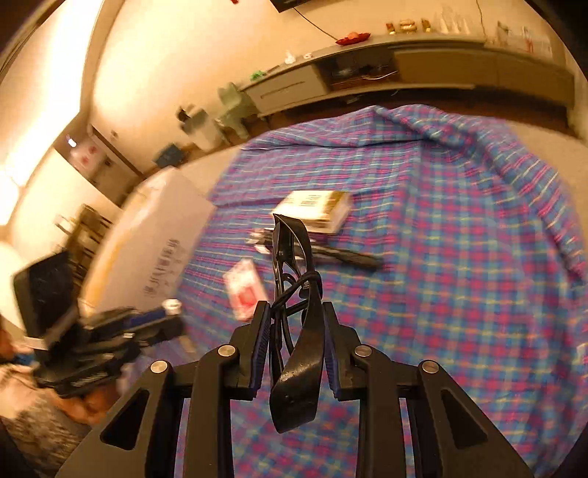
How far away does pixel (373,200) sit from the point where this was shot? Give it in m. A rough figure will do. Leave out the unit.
0.22
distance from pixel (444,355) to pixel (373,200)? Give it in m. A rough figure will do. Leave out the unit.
0.16
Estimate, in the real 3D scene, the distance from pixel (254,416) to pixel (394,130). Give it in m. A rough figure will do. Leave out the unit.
0.37
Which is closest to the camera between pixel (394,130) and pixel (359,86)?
pixel (394,130)
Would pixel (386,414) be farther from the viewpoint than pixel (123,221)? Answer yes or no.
No
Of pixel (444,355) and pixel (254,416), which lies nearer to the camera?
pixel (444,355)
